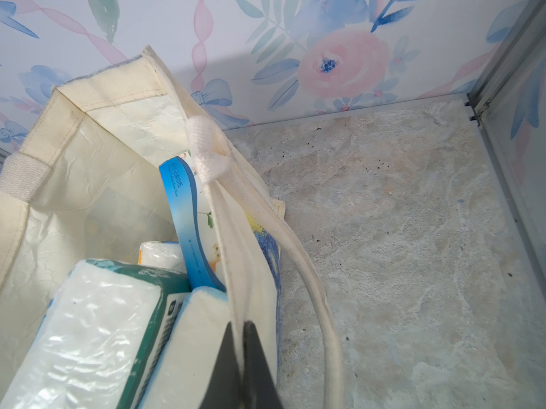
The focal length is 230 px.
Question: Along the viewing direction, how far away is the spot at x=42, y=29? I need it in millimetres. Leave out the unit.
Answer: 337

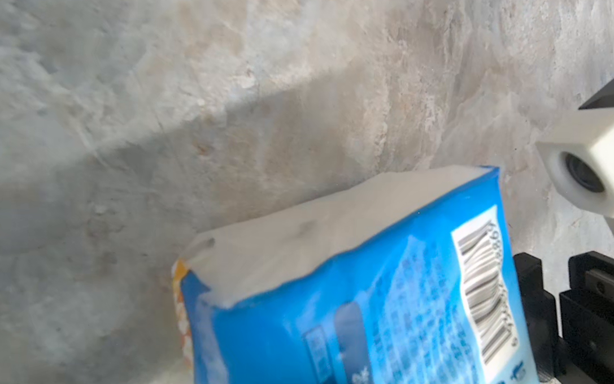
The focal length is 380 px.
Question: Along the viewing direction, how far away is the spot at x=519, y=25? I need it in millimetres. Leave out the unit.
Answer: 239

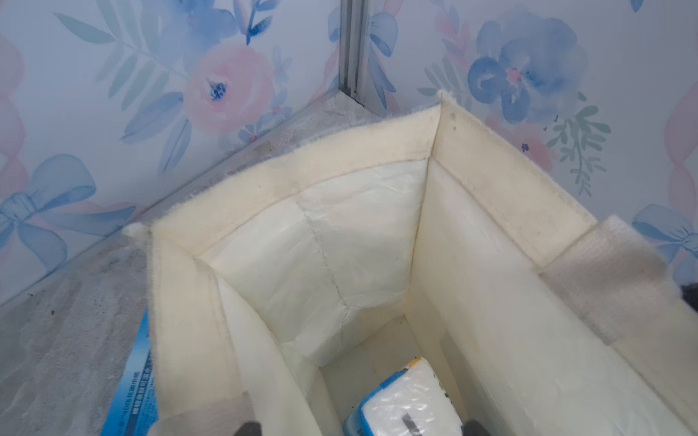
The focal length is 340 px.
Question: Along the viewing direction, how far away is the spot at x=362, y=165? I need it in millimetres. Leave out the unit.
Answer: 177

